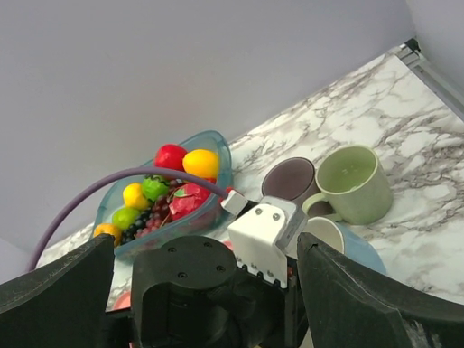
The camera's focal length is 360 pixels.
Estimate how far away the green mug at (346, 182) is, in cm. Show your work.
Physical span ≈ 10.8 cm
Edges: (316, 174), (392, 194)
Span in pixels = √((392 − 316)² + (194 − 174)²) = 79 px
Distance from the camera = focal length × physical span / span in pixels = 360 × 10.8 / 79 = 49.2 cm
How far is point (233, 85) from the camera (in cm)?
77.5
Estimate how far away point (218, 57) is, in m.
0.730
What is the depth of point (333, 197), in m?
0.488
